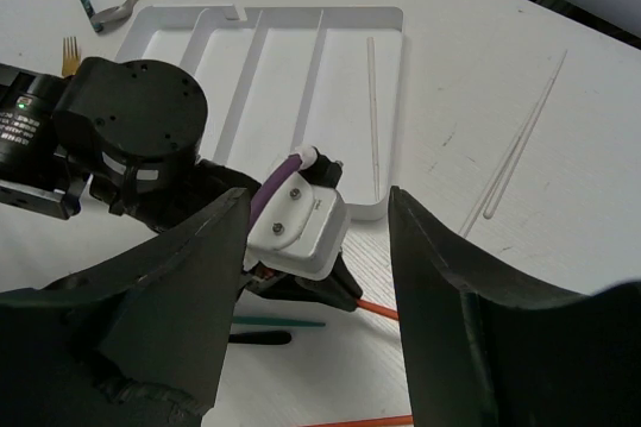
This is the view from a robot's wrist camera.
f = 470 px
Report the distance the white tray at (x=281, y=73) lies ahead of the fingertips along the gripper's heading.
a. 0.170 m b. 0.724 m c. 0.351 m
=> c
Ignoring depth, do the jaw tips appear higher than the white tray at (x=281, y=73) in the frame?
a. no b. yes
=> a
